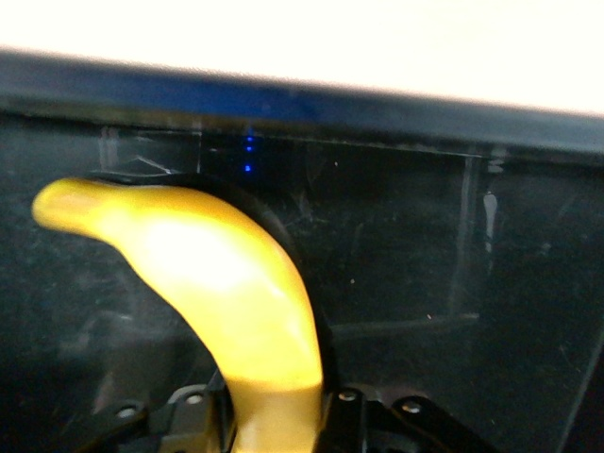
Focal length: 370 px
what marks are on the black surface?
scratches and pale smudges
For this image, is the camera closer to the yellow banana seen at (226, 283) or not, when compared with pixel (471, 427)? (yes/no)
Yes
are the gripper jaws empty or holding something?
holding something
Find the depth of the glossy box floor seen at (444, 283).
Roughly 16.0 cm
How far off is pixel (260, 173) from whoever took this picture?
Roughly 12.9 cm
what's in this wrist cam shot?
A shiny yellow banana held between black gripper fingers in front of a scuffed, glossy black surface.
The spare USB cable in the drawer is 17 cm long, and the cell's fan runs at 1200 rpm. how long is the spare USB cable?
The spare USB cable is 17 cm long.
